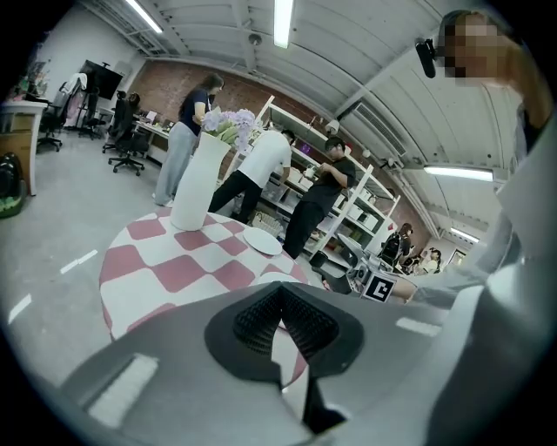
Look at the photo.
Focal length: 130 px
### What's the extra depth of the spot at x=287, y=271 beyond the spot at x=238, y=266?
0.09 meters.

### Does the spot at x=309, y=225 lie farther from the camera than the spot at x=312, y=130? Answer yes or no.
No.

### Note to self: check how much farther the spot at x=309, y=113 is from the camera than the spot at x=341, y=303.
2.09 meters.

